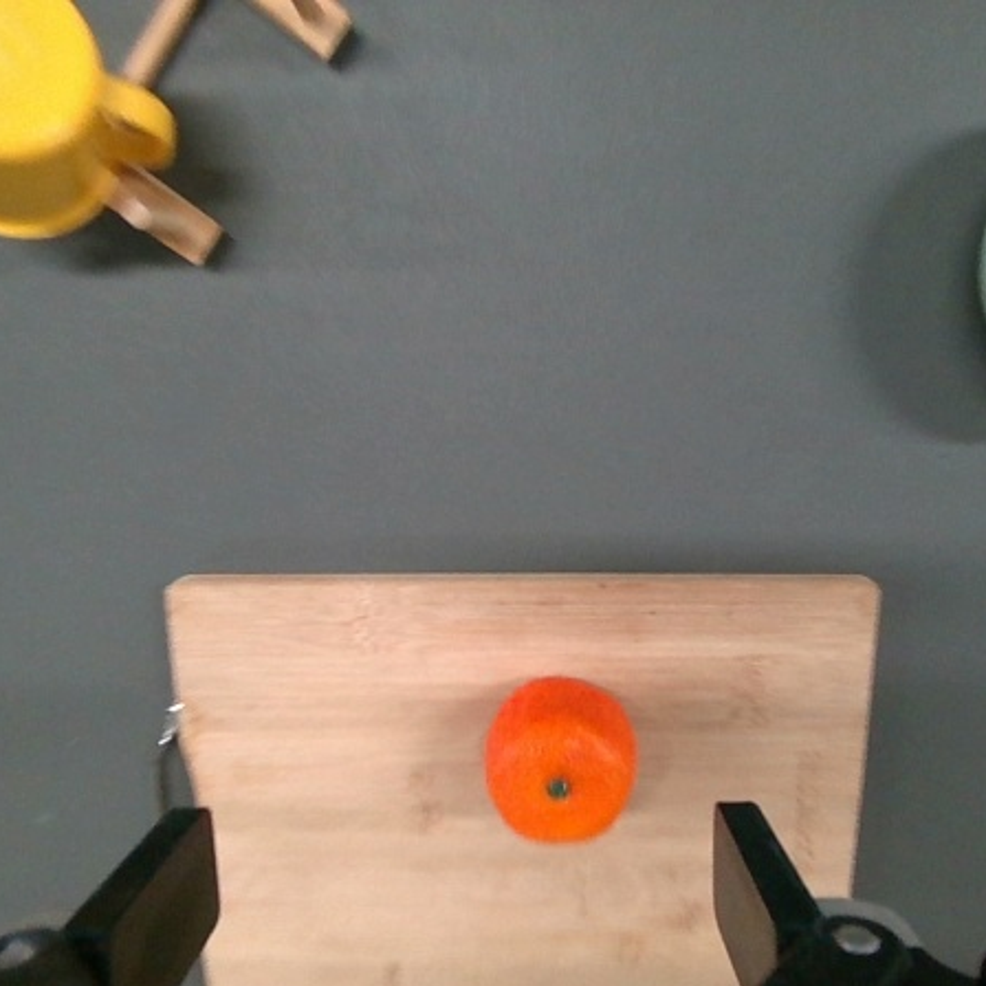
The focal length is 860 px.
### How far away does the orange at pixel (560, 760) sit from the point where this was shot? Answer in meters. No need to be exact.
About 0.35 meters

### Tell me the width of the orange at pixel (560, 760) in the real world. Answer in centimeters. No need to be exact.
About 7 centimeters

